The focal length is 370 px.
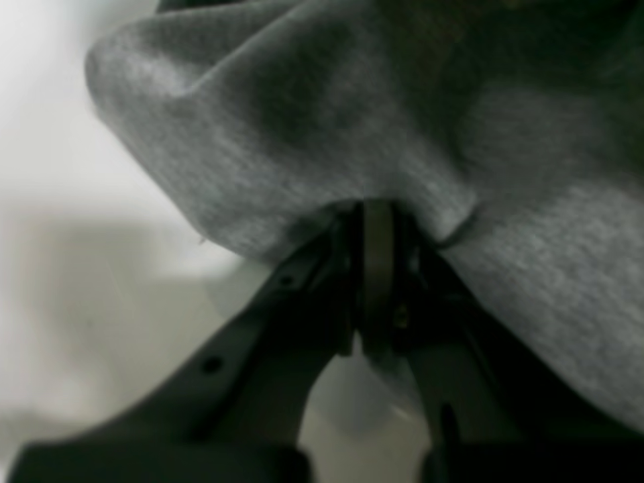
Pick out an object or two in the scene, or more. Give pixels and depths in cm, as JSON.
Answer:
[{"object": "t-shirt", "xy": [538, 268], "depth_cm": 10.1}]

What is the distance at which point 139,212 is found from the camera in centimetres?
12.7

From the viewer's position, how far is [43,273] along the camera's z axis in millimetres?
128

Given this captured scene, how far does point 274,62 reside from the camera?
11.3 cm

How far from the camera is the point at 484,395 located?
0.057 metres

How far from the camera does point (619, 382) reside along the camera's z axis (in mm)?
97

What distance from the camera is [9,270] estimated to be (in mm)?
130

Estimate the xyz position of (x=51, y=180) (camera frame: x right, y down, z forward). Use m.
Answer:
(-0.088, -0.020, 0.132)

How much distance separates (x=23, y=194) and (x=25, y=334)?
0.045 meters

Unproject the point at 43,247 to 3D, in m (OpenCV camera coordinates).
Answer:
(-0.089, 0.002, 0.130)

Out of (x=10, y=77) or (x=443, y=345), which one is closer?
(x=443, y=345)

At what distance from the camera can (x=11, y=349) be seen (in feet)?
0.416

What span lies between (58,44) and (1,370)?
0.111m

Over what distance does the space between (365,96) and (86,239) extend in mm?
102

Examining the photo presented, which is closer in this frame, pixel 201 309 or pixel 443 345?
pixel 443 345

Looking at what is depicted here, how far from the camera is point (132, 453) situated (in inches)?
1.72
